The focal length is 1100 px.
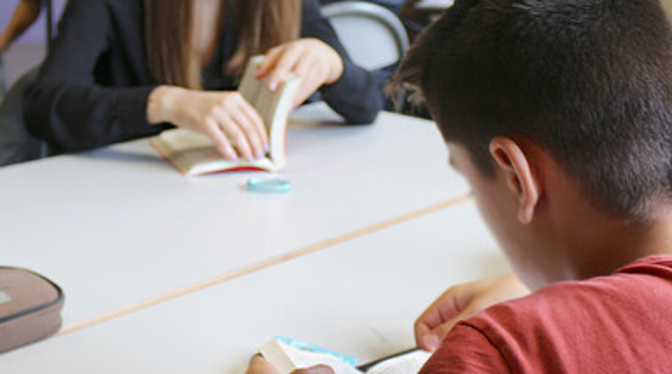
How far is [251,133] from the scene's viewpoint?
1822 mm

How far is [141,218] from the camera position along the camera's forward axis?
1.64 meters

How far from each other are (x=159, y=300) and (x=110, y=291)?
6 centimetres

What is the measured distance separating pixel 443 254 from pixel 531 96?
72 cm

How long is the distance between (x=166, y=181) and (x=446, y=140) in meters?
0.91

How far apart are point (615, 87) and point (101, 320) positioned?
0.70m

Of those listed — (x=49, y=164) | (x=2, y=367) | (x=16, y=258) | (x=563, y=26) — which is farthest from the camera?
(x=49, y=164)

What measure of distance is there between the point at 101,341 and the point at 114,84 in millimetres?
1075

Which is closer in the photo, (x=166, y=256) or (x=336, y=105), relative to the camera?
(x=166, y=256)

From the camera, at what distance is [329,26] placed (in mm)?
2333

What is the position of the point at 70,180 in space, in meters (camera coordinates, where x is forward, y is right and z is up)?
(1.80, -0.44, 0.01)

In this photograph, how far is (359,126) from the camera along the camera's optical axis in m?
2.18

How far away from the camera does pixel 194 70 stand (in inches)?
84.1

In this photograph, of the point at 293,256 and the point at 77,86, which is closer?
the point at 293,256

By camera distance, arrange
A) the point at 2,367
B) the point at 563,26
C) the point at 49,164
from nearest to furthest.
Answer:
the point at 563,26 → the point at 2,367 → the point at 49,164

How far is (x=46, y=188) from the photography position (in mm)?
1753

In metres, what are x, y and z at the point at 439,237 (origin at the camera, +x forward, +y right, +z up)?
(1.64, 0.15, -0.07)

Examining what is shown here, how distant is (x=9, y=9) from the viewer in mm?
6164

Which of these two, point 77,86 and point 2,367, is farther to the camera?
point 77,86

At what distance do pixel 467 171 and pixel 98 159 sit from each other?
109 centimetres

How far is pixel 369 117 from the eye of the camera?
216 cm

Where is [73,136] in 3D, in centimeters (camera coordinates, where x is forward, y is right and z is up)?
(197, -48, 9)

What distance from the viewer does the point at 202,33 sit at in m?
2.23
